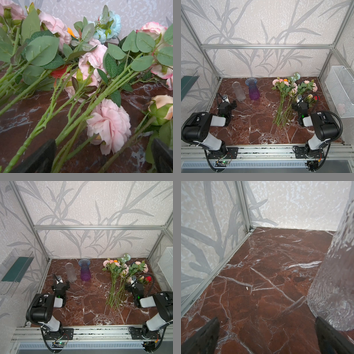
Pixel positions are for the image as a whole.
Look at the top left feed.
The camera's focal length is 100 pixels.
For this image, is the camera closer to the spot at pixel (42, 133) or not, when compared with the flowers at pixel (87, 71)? yes
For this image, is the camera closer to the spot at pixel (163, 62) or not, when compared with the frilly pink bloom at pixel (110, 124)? no
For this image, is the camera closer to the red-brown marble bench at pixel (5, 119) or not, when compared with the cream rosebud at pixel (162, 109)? no
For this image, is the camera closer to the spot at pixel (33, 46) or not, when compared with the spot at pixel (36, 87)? yes
